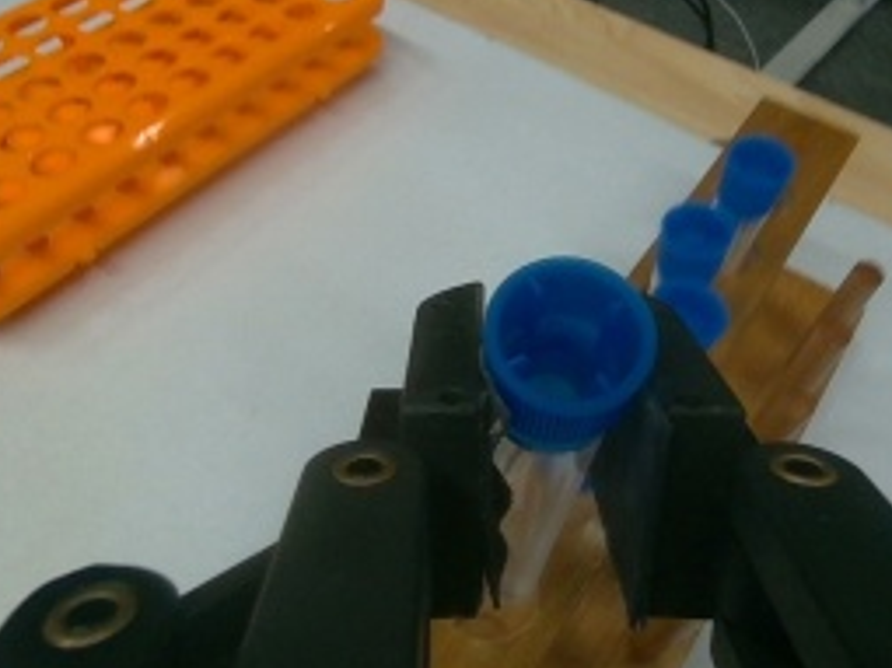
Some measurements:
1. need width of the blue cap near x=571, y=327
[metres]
~0.018 metres
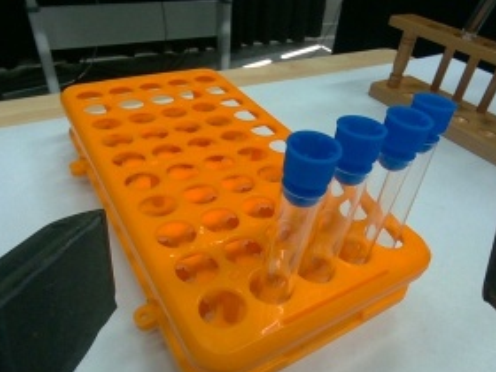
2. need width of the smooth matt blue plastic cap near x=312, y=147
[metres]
~0.014 metres
